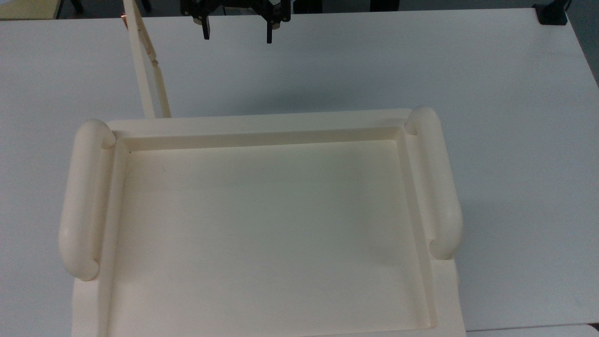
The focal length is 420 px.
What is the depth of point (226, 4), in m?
0.572
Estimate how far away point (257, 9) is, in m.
0.572
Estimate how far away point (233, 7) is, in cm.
57.8
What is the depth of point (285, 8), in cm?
57.6
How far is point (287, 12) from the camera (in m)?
0.583
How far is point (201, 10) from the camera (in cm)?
57.9
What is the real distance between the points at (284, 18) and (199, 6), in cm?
12.0
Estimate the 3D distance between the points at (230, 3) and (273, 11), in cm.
6.3
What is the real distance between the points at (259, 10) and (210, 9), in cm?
6.7
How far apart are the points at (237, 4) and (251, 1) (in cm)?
2.3
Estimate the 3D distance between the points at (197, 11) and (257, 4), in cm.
9.0
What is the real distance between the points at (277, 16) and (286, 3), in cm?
2.9
